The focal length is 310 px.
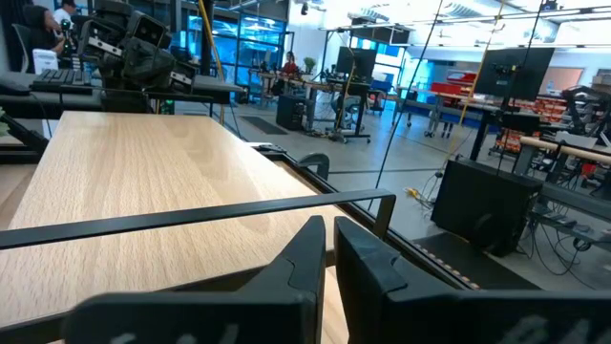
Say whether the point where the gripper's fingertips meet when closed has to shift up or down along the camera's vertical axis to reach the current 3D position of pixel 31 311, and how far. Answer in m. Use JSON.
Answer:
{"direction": "down", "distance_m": 0.030}

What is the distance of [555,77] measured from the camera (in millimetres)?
4417

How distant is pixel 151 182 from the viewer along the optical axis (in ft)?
0.76

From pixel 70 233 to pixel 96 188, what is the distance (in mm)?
70

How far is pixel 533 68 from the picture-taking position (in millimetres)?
2429

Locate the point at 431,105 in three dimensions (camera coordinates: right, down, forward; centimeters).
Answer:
(201.6, -107.4, 482.7)

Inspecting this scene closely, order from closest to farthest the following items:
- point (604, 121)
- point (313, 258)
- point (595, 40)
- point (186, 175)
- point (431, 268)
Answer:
point (313, 258)
point (186, 175)
point (431, 268)
point (604, 121)
point (595, 40)

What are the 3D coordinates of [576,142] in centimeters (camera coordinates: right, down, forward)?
(193.2, -22.3, 217.2)

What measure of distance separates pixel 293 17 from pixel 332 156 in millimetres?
2503

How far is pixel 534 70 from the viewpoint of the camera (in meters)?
2.42

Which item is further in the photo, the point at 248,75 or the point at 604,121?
the point at 248,75

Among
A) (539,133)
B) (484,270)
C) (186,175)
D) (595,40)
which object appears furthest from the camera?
(595,40)

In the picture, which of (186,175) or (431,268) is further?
(431,268)

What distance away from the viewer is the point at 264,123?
525.3 centimetres

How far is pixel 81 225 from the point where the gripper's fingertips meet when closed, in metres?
0.09

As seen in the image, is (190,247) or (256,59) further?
(256,59)

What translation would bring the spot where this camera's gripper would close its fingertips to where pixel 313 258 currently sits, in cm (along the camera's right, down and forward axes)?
(-0.8, 0.1, -3.6)

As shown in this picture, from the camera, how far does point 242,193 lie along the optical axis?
0.24 m

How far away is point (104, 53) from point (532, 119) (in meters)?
2.89

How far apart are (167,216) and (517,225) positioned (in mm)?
2471

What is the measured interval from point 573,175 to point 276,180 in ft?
9.50

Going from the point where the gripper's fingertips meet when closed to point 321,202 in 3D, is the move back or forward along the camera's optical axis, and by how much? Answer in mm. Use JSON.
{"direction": "forward", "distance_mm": 55}

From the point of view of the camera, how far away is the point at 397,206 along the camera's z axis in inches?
112.46

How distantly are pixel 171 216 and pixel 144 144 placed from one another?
0.737 feet

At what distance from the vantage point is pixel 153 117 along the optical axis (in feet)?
1.50

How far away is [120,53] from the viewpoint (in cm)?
47.1

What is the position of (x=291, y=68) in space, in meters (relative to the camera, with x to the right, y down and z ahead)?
(-0.178, -1.702, 4.977)
